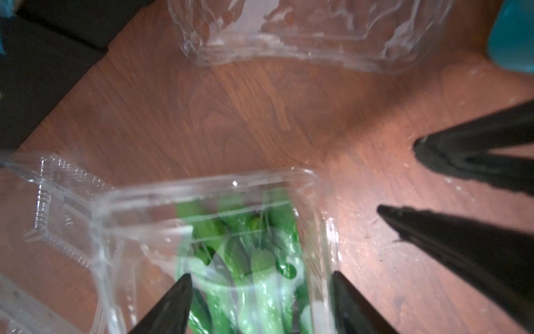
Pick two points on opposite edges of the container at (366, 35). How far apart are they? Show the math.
Physical span ≈ 18.5 cm
Opposite edges: (176, 35), (439, 35)
Span in the image = 439 − 176 = 263 px
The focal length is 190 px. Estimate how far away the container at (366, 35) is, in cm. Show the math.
Depth = focal length × physical span / span in the image = 190 × 18.5 / 263 = 13.4 cm
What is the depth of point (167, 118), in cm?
16.4
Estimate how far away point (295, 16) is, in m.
0.131
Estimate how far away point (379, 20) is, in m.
0.121
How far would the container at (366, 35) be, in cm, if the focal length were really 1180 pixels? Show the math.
Depth = focal length × physical span / span in the image = 1180 × 18.5 / 263 = 83.0 cm
